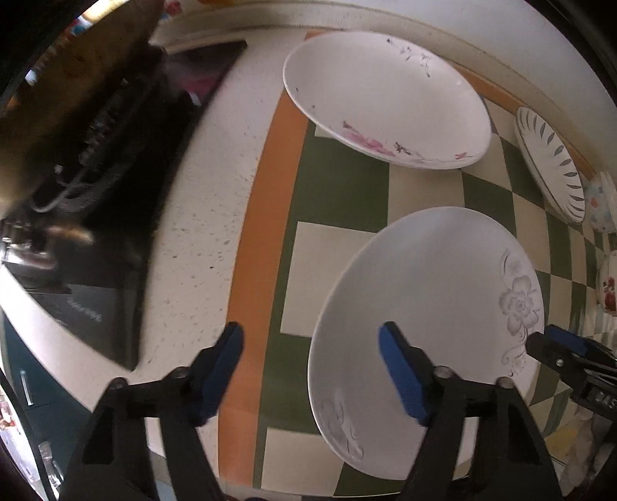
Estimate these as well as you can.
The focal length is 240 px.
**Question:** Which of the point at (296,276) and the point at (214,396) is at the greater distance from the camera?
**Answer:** the point at (296,276)

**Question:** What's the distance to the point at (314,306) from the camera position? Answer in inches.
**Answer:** 6.1 in

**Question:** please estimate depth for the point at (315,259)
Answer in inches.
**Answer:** 6.3 in

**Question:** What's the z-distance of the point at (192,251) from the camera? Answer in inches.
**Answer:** 6.4 in

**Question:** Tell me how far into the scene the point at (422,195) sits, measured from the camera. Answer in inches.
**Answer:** 6.5 in

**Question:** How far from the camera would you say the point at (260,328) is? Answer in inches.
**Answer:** 6.1 in

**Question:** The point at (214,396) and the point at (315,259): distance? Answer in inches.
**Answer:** 4.3 in

